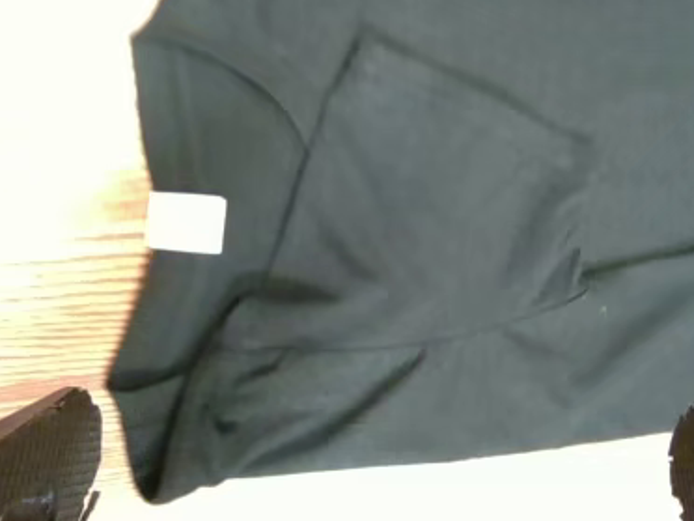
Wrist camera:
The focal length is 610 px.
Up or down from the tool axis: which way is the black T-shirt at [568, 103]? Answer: down
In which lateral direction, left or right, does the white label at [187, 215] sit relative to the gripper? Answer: left
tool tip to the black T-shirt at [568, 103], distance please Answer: 28.0 cm
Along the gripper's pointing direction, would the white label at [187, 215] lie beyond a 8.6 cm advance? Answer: yes
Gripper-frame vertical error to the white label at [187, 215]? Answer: down by 6.3 cm
